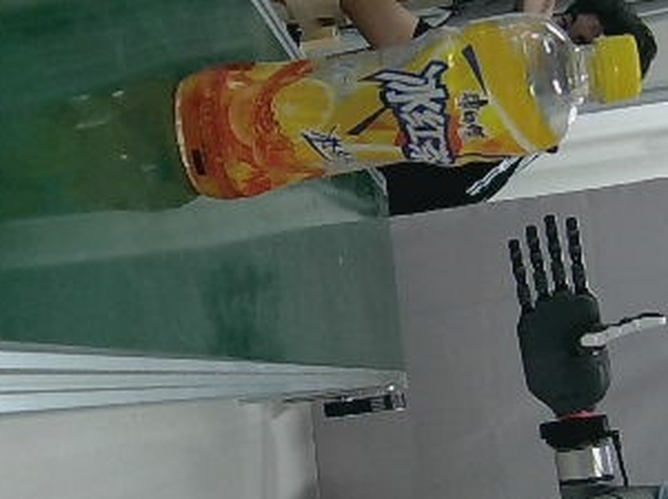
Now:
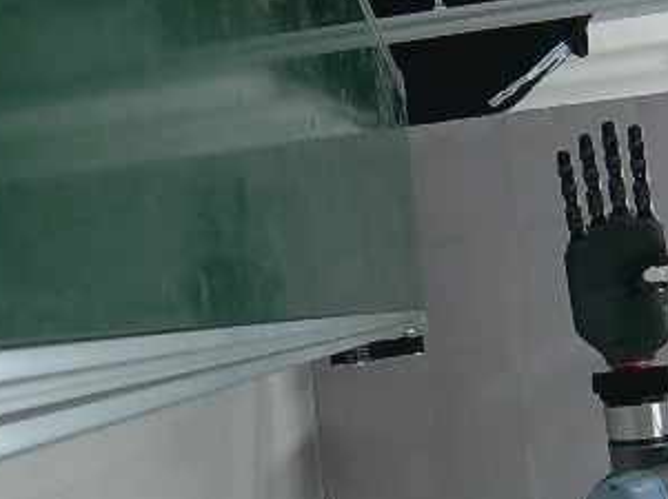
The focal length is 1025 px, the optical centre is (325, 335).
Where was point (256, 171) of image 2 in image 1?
[257, 263]
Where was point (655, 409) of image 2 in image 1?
[595, 453]
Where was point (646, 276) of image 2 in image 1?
[583, 341]
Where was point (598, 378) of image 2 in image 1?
[545, 426]
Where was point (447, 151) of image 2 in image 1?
[427, 237]
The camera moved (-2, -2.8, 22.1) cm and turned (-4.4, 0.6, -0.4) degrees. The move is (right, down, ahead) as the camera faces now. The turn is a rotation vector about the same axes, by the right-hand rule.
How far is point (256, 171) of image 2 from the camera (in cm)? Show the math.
Match in image 1: (257, 263)
Lens distortion: small
Without the rotation = (257, 263) rotated by (4.4, -0.6, 0.4) degrees = (246, 183)
Shift in y = 183 - 171 = 12 px
Pixels from centre = 183 - 335 = -152 px
Depth = (focal length * move down - pixels from centre * move ahead) / shift = (1025 * (-2.8) - (-152) * 22.1) / 12 = (-2870 - (-3359.2)) / 12 = 489.2 / 12 = 40.8 cm
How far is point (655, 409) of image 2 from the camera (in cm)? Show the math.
Match in image 1: (595, 453)
Lens distortion: small
Without the rotation = (595, 453) rotated by (4.4, -0.6, 0.4) degrees = (581, 375)
Shift in x = 581 - 655 = -74 px
Pixels from centre = 581 - 325 = 256 px
Depth = (focal length * move right - pixels from centre * move ahead) / shift = (1025 * (-2) - 256 * 22.1) / (-74) = (-2050 - 5657.6) / (-74) = -7707.6 / (-74) = 104.2 cm
